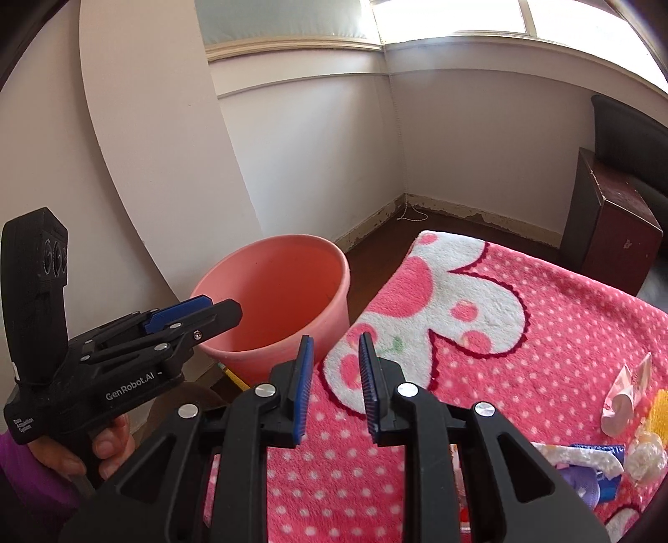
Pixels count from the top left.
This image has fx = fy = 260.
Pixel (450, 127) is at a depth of 102.3 centimetres.
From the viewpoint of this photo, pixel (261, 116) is 73.0 centimetres away.
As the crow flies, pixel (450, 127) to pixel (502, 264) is 108.3 centimetres.
